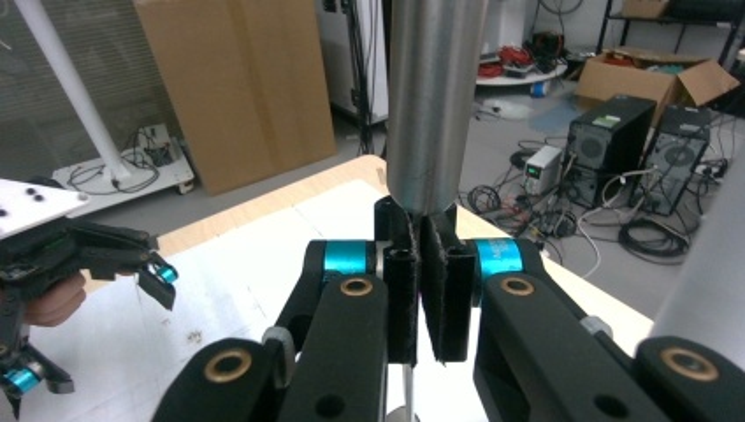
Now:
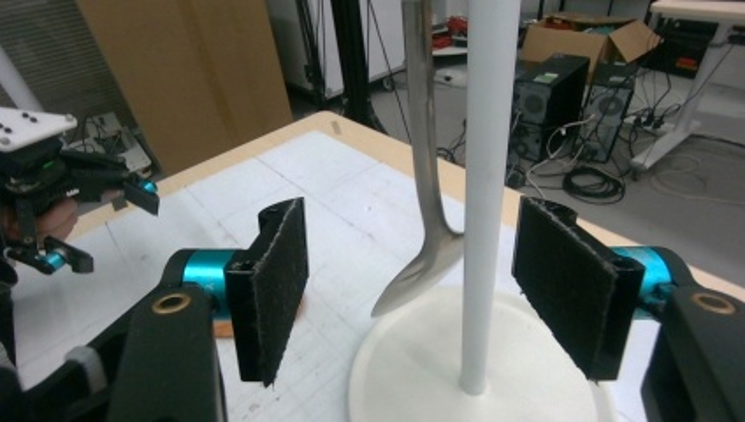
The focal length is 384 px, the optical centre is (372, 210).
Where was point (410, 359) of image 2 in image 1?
out of view
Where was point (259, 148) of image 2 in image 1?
[298, 194]
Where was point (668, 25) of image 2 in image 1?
[743, 67]
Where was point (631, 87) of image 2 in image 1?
[706, 138]
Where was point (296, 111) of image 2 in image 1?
[338, 133]
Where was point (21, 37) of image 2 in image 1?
[91, 51]
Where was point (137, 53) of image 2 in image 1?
[191, 72]
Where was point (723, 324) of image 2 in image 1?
on the gripper
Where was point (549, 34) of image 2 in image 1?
[609, 70]
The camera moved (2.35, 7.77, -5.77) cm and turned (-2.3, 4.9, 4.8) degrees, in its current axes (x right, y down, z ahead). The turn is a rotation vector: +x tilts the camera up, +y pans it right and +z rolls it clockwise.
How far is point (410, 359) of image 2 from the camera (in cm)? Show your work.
Same point in image 1: out of view, so can't triangulate
Depth ≈ 33.6 cm
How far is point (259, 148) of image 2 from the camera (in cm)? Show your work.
Same point in image 1: (298, 194)
Lens distortion: small
Without the rotation = (298, 194) rotated by (2.3, -4.9, -4.8) degrees = (261, 186)
Shift in y = 186 − 148 = 38 px
Pixels from centre = 186 − 210 = -24 px
Depth = (focal length × move down − pixels from centre × move ahead) / shift = (384 × 7.77 − (-24) × (-5.77)) / 38 = (2983.68 − 138.48) / 38 = 2845.2 / 38 = 74.9 cm
